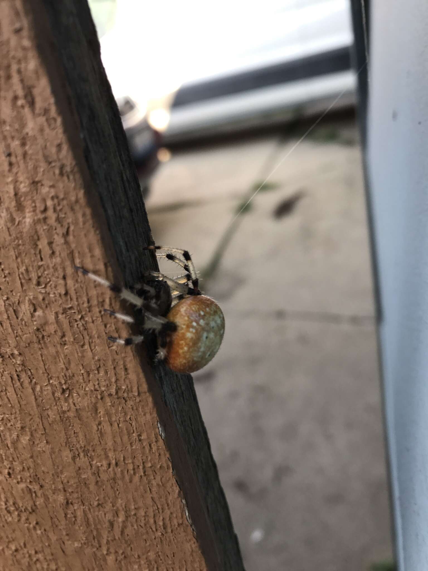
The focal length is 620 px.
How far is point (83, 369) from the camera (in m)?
0.100
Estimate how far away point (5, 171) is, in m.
0.086
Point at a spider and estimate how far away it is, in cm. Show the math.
Location: (172, 314)
Edge pixels: (78, 266), (212, 357)
Apparent span = √((212 − 78)² + (357 − 266)²) = 162 px
True span ≈ 3.0 cm
Depth = focal length × true span / apparent span = 620 × 3.0 / 162 = 11.5 cm
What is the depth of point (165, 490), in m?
0.109
